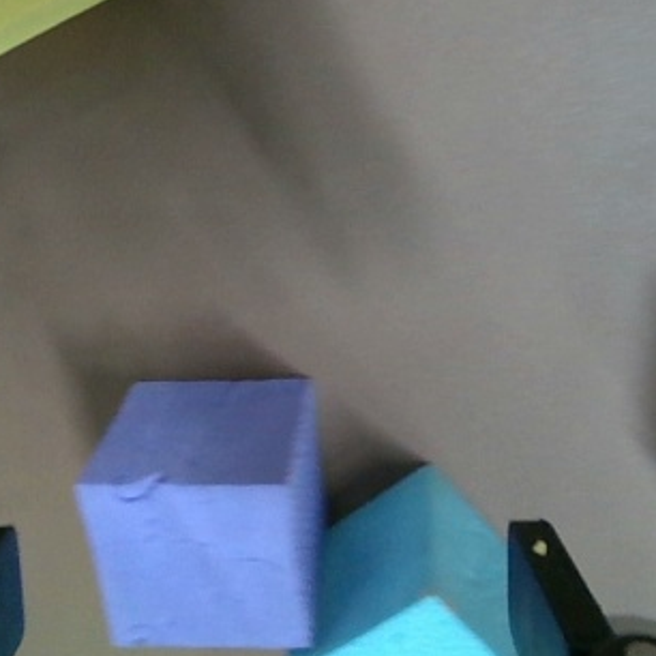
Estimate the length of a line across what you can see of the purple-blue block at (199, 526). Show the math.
Physical size ≈ 7.8 cm
Opposite edges: (199, 382), (199, 646)
Apparent size = 646 − 382 = 264 px
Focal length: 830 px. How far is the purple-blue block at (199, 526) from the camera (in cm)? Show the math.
Depth = focal length × physical size ÷ apparent size = 830 × 7.8 ÷ 264 = 24.5 cm
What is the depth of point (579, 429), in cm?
27.2
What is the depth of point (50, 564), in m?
0.31
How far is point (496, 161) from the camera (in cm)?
24.6
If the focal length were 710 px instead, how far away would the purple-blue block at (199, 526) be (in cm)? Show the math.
Depth = focal length × physical size ÷ apparent size = 710 × 7.8 ÷ 264 = 21.0 cm
